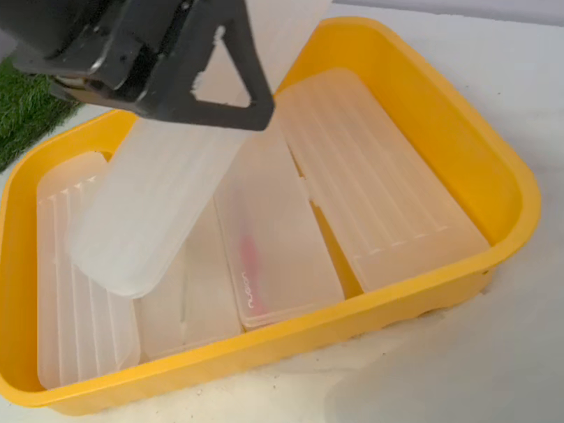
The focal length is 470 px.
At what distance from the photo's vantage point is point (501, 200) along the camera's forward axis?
13.18 inches

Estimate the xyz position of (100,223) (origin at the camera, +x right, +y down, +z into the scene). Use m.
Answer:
(-0.113, 0.007, 0.278)

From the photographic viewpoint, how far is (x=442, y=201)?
373mm

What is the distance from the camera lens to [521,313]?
1.137ft

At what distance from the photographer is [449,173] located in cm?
37.8

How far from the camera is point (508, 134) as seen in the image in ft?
1.411

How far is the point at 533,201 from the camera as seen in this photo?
0.309 metres

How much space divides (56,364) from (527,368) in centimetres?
28.6

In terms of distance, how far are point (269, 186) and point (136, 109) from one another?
0.214 m

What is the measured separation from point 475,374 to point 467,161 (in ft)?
0.406

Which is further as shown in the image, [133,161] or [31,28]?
[133,161]

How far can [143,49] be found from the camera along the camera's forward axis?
192 mm

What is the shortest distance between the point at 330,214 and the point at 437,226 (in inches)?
2.64

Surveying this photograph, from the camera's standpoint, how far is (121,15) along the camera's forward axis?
0.588 feet

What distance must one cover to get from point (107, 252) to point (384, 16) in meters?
0.407

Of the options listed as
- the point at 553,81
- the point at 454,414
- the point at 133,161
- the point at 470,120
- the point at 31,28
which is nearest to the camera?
the point at 31,28

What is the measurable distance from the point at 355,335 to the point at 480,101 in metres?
0.223

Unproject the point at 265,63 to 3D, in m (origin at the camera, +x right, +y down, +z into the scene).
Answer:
(-0.012, -0.080, 0.283)

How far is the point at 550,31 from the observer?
49.1cm

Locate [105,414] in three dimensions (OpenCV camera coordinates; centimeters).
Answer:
(-12.9, 14.1, 32.8)

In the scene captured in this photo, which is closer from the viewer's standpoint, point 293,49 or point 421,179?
point 293,49

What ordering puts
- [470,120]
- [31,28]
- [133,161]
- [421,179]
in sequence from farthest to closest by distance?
[421,179], [470,120], [133,161], [31,28]
